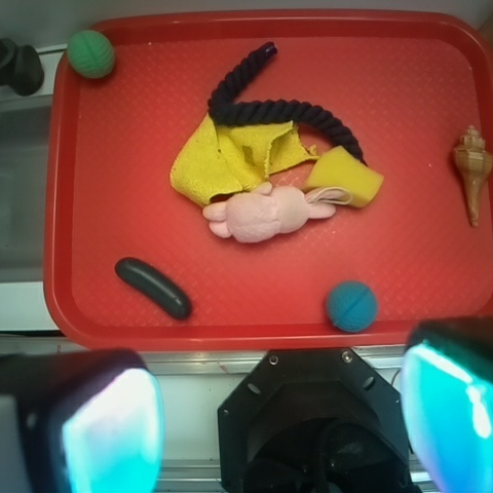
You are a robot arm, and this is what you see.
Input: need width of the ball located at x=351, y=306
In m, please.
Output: Roughly 0.040 m
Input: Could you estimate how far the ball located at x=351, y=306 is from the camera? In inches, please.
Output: Roughly 10.5 in
